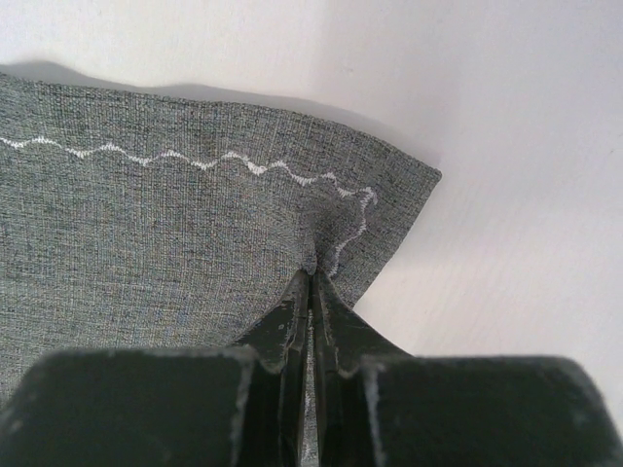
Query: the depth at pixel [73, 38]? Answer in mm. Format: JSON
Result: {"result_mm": 120}
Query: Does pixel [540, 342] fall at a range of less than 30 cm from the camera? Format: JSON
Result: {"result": true}
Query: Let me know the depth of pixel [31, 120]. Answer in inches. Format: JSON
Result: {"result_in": 4.9}
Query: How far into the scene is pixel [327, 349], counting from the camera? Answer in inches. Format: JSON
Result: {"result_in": 3.0}
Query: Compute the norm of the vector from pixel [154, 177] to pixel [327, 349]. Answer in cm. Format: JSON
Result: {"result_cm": 9.1}
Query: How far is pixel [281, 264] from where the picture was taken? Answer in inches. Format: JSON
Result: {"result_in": 5.7}
